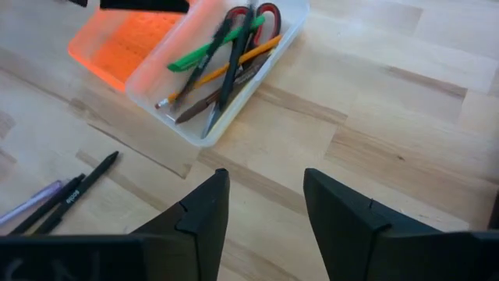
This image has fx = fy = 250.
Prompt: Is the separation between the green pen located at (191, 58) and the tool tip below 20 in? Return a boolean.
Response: true

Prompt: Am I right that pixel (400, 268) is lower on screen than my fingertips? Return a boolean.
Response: true

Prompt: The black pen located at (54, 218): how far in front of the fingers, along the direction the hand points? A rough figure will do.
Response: 15 cm

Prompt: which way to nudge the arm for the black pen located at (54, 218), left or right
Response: left

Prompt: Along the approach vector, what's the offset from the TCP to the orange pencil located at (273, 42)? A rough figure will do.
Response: 23 cm

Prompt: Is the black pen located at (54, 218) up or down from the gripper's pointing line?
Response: down

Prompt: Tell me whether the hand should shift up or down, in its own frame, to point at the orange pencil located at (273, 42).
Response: up

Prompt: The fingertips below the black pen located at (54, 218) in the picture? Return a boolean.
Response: false

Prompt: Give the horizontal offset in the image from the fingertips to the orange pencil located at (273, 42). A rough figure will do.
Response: right: 2 cm

